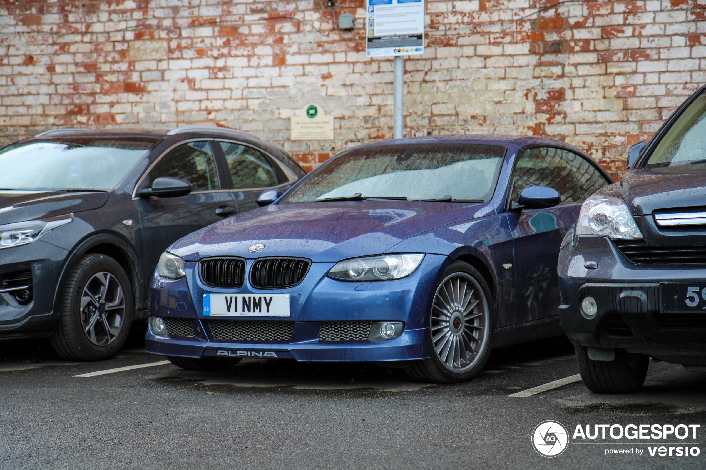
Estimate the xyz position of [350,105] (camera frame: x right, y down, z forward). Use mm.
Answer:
(-38, -1890, 12344)

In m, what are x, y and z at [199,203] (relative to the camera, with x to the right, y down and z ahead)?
(-1.24, -0.26, 6.84)

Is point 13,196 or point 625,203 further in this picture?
point 13,196

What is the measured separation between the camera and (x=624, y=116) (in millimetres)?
11453

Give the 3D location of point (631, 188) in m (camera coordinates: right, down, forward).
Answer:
(1.32, -0.22, 4.02)

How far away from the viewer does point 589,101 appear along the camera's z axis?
1155 cm

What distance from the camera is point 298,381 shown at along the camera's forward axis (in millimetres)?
5012

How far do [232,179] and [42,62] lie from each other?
7.71 metres

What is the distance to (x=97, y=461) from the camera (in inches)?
133

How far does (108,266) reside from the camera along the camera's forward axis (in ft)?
19.6

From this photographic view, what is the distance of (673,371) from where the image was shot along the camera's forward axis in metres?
5.11

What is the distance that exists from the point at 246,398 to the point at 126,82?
9708 mm

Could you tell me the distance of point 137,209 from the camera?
20.7 feet

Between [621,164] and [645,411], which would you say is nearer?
[645,411]

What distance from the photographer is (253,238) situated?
490cm

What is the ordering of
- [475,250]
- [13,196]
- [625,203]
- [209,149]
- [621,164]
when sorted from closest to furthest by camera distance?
[625,203]
[475,250]
[13,196]
[209,149]
[621,164]

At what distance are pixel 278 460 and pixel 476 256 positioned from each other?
2.06m

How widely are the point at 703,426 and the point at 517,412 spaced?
0.84m

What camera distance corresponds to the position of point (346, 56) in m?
12.3

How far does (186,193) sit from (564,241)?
3195mm

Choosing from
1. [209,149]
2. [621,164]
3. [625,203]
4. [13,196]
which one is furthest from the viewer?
[621,164]

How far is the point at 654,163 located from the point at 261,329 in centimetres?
233

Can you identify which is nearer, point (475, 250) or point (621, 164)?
point (475, 250)
